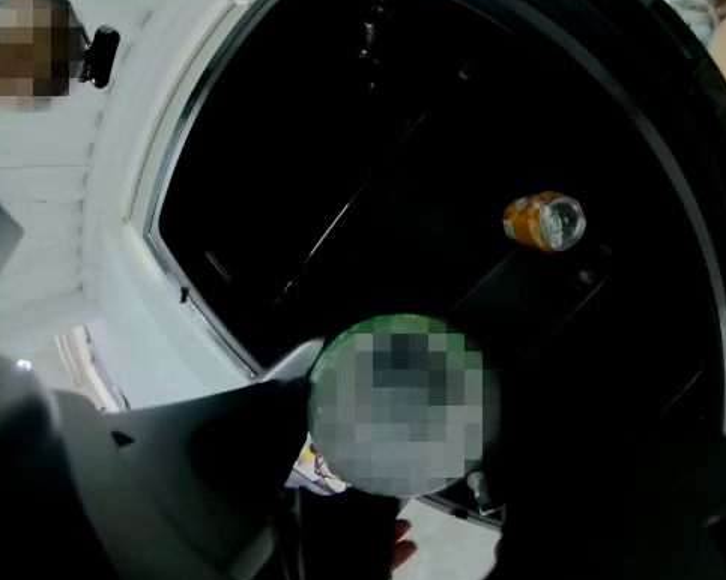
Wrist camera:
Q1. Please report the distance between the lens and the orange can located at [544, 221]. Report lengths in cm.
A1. Approximately 17.2 cm

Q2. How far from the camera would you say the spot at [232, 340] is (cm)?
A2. Approximately 21.0 cm

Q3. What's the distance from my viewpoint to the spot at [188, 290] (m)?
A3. Approximately 0.213 m

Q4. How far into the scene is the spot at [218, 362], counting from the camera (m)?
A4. Approximately 1.405 m

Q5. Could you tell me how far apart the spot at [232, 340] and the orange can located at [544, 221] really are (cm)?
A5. Approximately 32.7 cm

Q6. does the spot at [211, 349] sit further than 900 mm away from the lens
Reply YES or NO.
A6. YES

